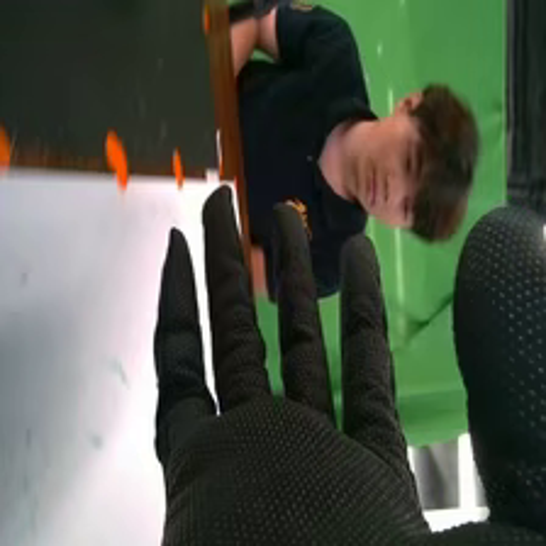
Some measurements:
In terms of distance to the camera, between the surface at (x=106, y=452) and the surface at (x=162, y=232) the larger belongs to the surface at (x=162, y=232).
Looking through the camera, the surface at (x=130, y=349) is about 0.185 m away.
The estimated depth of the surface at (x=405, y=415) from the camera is 1.441 m.
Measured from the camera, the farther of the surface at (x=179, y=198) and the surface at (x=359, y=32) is the surface at (x=359, y=32).
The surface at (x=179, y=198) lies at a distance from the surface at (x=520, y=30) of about 3.054 m.
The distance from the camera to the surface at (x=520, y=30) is 2.228 m.
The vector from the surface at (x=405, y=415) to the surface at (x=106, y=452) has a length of 1.546 m.
